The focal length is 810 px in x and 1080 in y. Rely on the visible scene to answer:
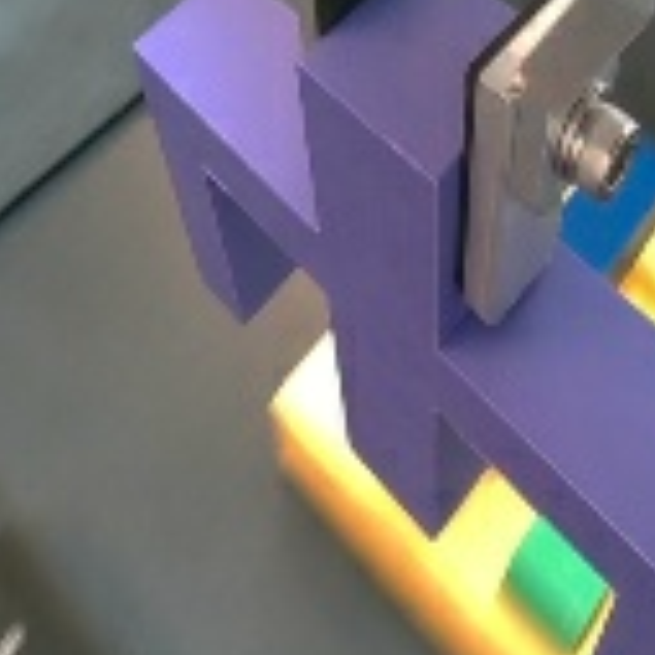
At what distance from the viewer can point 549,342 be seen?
15.1 centimetres

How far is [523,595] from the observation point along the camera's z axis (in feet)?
1.110

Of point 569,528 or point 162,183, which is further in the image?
point 162,183

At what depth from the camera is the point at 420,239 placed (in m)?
0.135

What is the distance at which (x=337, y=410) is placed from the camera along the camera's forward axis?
40.3 cm

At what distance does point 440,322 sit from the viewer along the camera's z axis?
14.7 cm

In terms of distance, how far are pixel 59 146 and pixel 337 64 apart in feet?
1.491

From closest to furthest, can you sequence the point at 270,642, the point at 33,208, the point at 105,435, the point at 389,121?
the point at 389,121 < the point at 270,642 < the point at 105,435 < the point at 33,208

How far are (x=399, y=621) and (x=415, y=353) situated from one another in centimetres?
27.5

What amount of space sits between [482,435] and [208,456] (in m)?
0.320

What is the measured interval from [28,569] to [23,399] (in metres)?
0.112

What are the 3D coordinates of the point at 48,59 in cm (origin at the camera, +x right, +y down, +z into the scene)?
(-18.3, -13.3, 54.9)

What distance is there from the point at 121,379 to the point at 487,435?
0.362 meters

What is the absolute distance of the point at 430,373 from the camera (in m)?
0.158

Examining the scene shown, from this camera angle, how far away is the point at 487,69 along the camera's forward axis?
0.116 m

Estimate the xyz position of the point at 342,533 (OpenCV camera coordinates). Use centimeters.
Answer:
(0.9, 8.3, 43.0)

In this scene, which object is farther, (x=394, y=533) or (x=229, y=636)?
(x=229, y=636)

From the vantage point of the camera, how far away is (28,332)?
0.500 meters

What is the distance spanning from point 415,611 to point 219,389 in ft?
0.500

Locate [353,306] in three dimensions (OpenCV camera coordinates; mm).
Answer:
(6, -3, 168)

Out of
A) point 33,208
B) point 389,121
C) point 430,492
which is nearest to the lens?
point 389,121

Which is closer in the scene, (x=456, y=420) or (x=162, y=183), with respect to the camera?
(x=456, y=420)

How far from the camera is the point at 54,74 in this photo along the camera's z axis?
551mm
